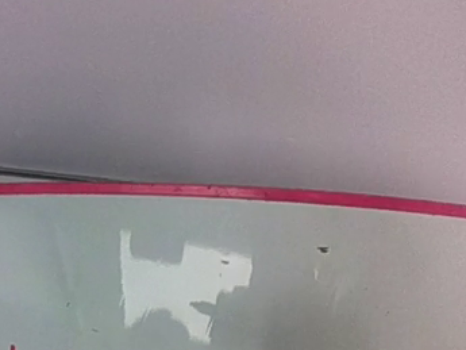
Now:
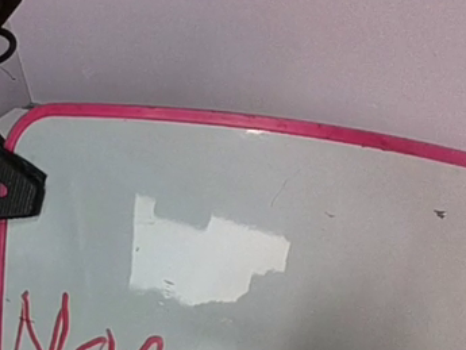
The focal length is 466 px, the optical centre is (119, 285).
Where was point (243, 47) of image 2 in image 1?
[163, 97]
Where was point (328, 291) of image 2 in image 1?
[240, 316]
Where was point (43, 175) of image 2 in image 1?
moved
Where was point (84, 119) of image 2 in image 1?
[16, 190]
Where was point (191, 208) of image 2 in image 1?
[114, 260]
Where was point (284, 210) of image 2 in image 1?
[193, 252]
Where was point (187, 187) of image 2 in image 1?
[108, 242]
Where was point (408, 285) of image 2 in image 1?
[310, 302]
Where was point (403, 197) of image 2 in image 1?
[295, 227]
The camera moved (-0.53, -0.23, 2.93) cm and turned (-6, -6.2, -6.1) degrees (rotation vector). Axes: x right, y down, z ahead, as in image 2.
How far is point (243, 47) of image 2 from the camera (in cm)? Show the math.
In image 1: (163, 97)
Lens distortion: too large to triangulate
Depth ≈ 53.4 cm
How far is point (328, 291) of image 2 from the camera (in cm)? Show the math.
In image 1: (240, 316)
Lens distortion: too large to triangulate
Depth ≈ 16.5 cm
